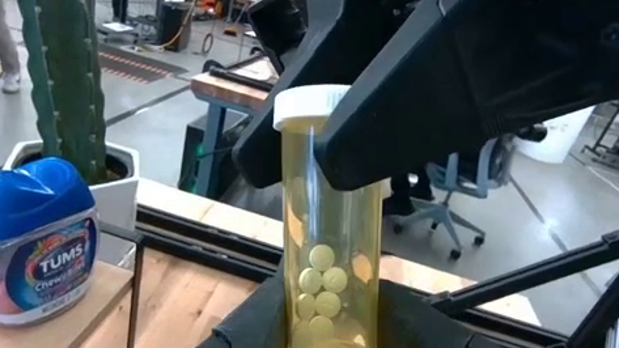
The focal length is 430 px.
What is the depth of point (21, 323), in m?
0.25
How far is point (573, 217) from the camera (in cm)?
357.5
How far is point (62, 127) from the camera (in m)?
0.42
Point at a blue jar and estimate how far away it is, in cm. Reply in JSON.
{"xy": [30, 243], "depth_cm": 22.7}
